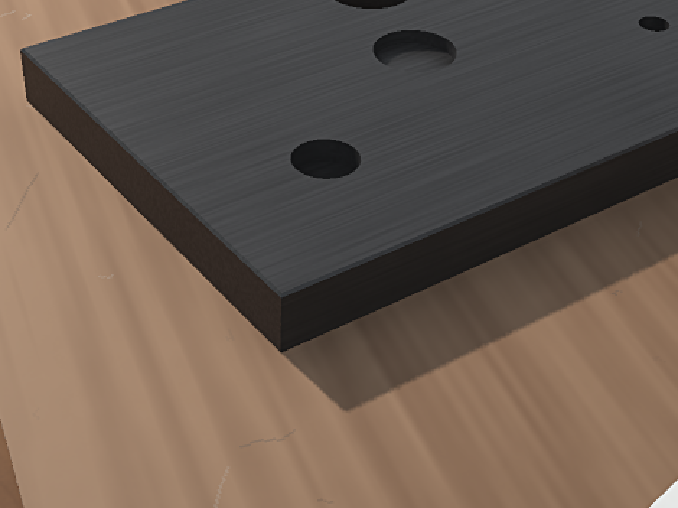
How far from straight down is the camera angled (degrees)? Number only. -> 53
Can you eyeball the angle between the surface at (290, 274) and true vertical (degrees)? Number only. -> 90
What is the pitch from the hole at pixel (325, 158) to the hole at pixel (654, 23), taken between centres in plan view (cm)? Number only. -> 9
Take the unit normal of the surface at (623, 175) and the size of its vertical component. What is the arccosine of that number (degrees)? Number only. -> 90
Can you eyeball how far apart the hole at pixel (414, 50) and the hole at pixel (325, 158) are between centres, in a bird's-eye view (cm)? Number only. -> 4
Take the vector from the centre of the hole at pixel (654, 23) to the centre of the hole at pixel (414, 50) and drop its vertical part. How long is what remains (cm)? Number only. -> 5
